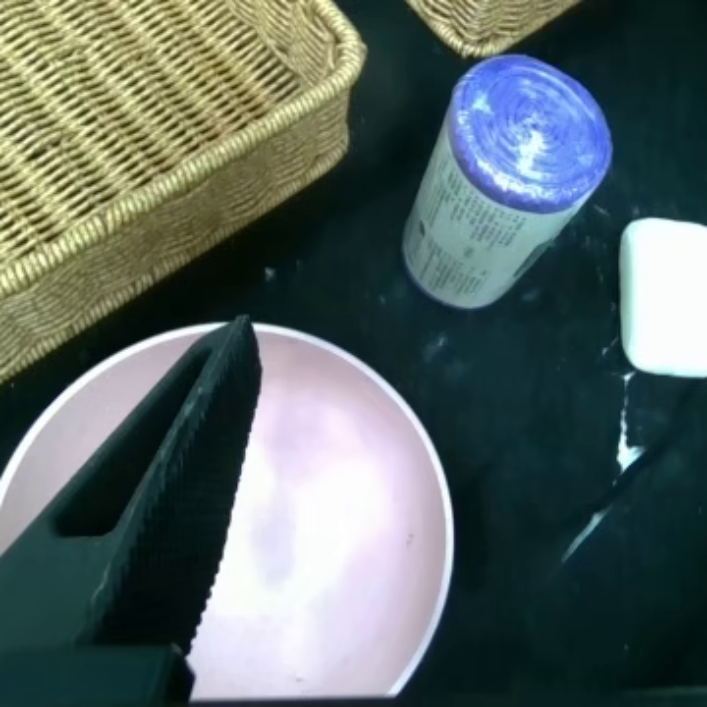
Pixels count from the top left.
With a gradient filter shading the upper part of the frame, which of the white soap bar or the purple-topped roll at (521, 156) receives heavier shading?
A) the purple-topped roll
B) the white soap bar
A) the purple-topped roll
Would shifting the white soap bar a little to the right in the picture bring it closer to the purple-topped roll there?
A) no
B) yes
A) no
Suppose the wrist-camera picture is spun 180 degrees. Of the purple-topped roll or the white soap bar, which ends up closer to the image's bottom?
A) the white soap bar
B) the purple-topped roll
B) the purple-topped roll
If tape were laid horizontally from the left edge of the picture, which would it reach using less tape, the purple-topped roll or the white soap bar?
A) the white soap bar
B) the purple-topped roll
B) the purple-topped roll
